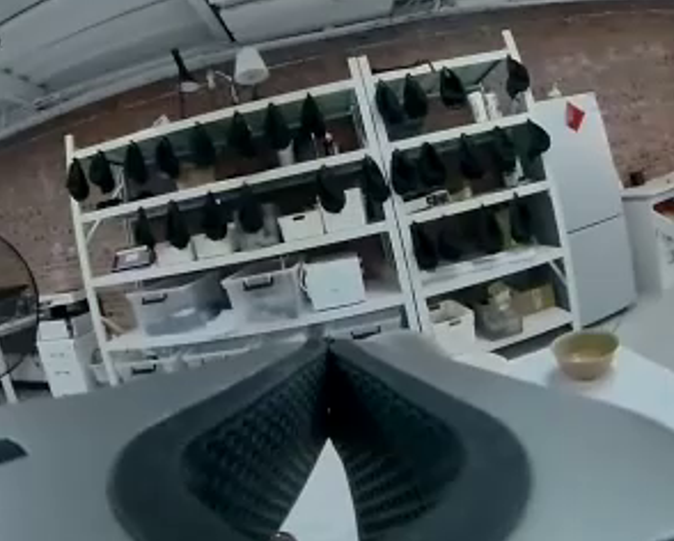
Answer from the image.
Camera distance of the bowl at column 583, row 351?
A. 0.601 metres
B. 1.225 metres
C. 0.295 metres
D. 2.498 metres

A. 0.601 metres

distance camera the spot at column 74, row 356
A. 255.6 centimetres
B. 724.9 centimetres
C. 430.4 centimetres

A. 255.6 centimetres

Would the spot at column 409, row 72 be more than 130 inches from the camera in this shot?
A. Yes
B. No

B. No

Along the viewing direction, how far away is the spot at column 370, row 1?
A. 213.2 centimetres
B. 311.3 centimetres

A. 213.2 centimetres

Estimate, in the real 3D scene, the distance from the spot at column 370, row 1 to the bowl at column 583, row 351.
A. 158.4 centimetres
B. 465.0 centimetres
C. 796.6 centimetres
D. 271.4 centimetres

D. 271.4 centimetres

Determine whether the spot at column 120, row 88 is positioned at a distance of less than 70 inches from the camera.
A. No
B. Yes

A. No

